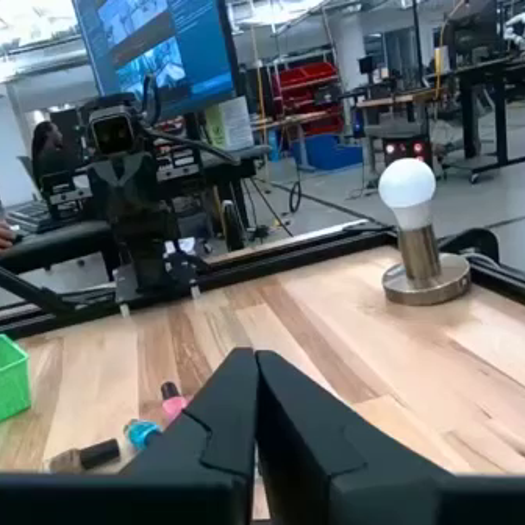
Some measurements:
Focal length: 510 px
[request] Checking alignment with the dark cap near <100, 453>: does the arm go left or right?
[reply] Should be left.
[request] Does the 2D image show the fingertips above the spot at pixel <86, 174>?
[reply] No.
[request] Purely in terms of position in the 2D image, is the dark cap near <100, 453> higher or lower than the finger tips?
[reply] In the 2D image, the dark cap near <100, 453> appears lower than the finger tips.
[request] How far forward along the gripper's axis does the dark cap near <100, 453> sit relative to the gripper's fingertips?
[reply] Looks like 0.241 m.
